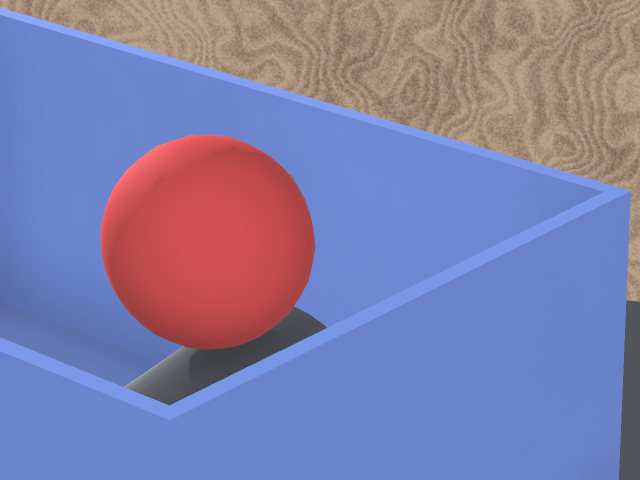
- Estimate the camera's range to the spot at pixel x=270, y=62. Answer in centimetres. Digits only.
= 133.3
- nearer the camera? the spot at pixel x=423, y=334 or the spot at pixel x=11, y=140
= spot at pixel x=423, y=334
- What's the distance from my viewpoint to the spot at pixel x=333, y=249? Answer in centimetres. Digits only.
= 87.7
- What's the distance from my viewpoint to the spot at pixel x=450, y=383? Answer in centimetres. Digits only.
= 74.5
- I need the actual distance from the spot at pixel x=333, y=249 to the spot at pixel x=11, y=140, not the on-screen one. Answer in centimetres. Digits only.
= 15.8
